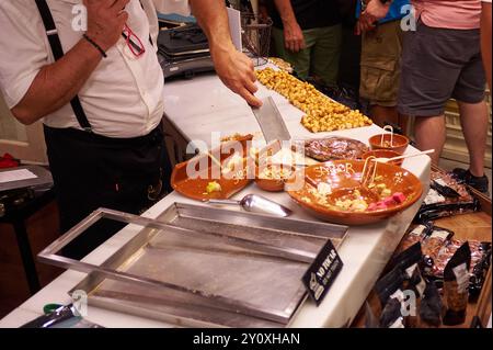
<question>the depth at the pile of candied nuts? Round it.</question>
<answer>3.0 m.</answer>
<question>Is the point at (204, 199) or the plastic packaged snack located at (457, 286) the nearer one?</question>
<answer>The plastic packaged snack located at (457, 286).</answer>
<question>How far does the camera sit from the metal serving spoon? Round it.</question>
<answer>2.2 m.</answer>
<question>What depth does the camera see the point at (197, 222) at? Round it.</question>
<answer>2.1 m.</answer>
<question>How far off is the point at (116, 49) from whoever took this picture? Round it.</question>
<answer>2.3 m.</answer>
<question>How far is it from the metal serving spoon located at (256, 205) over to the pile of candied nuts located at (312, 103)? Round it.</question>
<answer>0.9 m.</answer>
